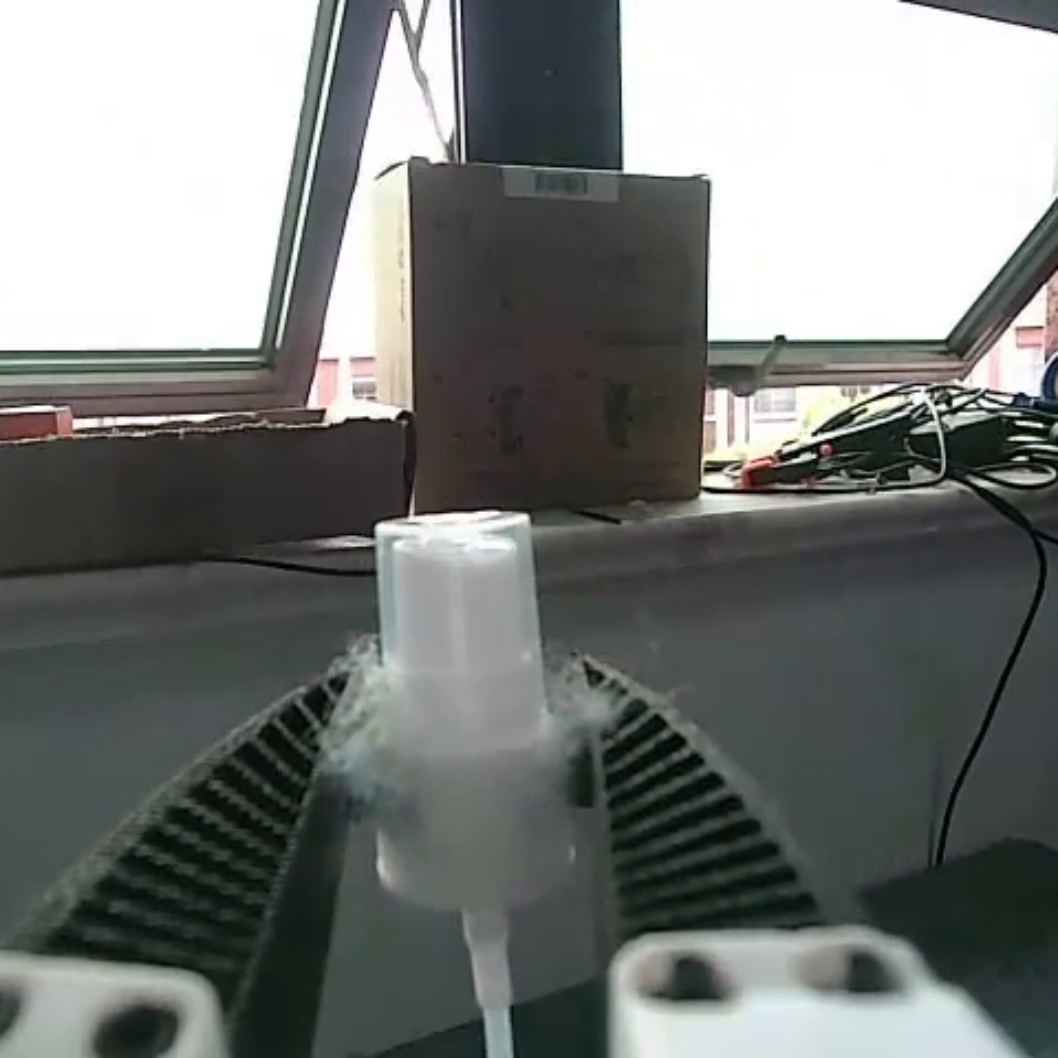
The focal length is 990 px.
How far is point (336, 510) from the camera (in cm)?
43.3
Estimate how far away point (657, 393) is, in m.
0.577
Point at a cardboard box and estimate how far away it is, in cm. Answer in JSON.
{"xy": [538, 292], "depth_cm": 53.7}
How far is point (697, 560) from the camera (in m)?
0.540
